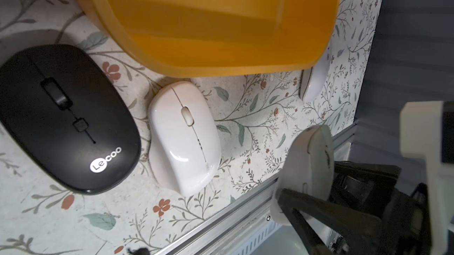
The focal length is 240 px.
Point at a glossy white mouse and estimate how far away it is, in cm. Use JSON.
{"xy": [184, 155], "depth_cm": 19.5}
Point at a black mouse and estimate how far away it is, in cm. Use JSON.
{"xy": [60, 109], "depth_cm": 12.9}
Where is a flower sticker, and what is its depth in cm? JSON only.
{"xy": [163, 206], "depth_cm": 23.5}
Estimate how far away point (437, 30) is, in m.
0.52
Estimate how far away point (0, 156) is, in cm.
13.4
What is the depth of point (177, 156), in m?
0.19
